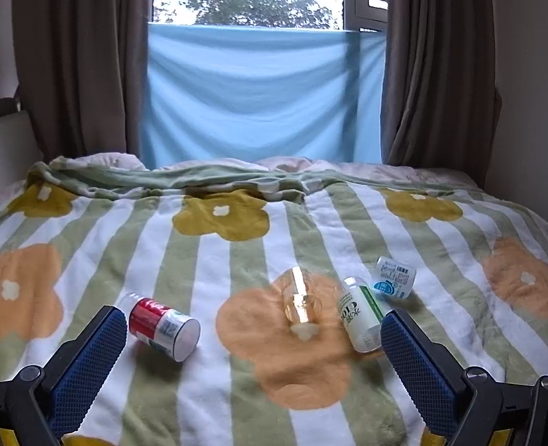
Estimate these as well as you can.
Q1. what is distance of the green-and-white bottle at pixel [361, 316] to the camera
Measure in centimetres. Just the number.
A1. 40.3

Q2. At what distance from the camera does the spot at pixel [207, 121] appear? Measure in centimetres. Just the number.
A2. 123.1

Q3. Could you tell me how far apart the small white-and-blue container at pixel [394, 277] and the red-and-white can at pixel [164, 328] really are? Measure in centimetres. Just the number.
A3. 38.6

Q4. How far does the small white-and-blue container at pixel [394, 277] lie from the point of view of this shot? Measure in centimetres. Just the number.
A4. 50.4

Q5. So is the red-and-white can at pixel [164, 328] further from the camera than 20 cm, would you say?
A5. yep

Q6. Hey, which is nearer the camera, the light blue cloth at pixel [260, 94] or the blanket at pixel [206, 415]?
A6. blanket

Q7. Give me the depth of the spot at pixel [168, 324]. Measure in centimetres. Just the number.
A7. 37.1

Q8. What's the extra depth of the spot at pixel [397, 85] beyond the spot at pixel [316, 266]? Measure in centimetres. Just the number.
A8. 49.4

